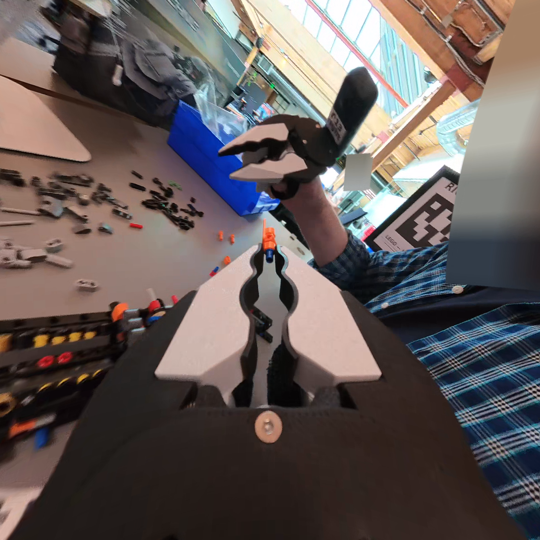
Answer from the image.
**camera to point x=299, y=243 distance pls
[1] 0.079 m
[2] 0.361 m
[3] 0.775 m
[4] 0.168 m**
3

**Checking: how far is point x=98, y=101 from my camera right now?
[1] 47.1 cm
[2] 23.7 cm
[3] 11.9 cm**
1

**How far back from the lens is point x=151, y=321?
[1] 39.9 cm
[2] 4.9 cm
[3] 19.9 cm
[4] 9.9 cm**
3

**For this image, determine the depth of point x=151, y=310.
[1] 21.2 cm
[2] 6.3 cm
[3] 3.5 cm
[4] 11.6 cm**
1

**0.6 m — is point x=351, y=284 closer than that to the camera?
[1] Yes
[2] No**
1

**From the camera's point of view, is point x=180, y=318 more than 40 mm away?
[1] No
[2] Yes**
2

